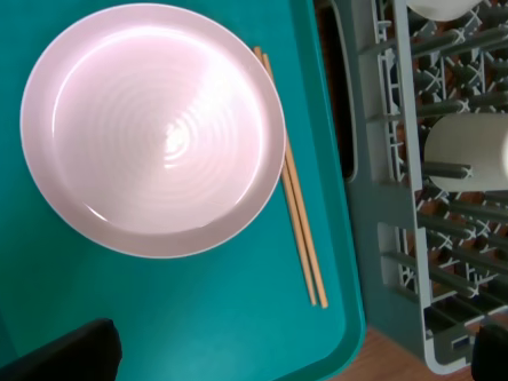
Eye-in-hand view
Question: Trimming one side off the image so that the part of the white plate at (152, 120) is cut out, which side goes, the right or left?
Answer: Left

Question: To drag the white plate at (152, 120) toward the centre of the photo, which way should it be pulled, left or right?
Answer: Right

